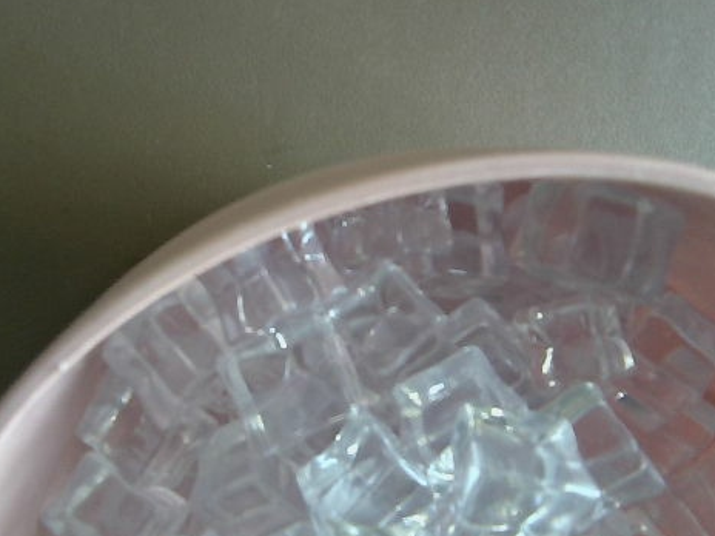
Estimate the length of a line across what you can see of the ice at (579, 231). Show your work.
Actual span ≈ 2.9 cm
Edge pixels: (524, 214), (669, 260)
Span in pixels = √((669 − 524)² + (260 − 214)²) = 152 px
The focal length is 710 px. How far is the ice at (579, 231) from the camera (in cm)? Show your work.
Depth = focal length × actual span / span in pixels = 710 × 2.9 / 152 = 13.5 cm
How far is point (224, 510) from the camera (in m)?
0.169
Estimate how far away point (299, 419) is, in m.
0.156
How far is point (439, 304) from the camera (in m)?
0.162
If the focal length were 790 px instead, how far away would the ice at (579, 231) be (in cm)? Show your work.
Depth = focal length × actual span / span in pixels = 790 × 2.9 / 152 = 15.1 cm
